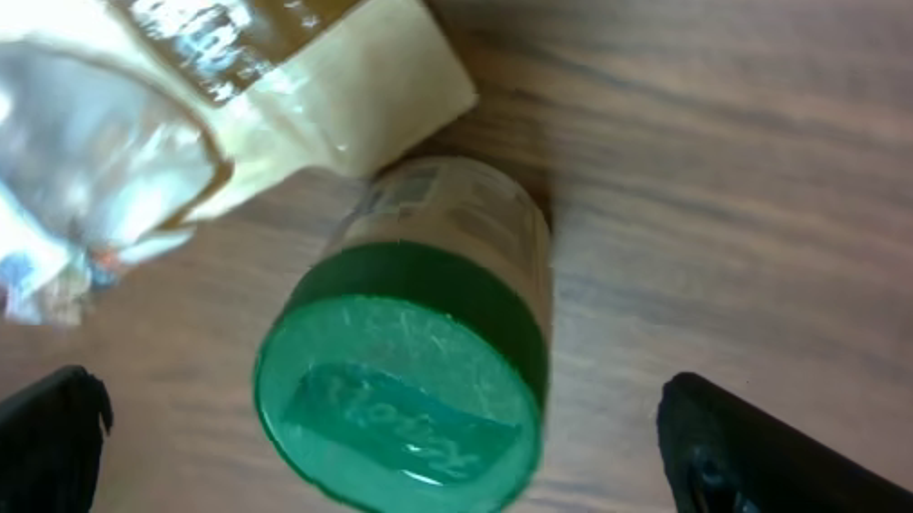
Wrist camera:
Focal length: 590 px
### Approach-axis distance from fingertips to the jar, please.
Approx. 2.1cm

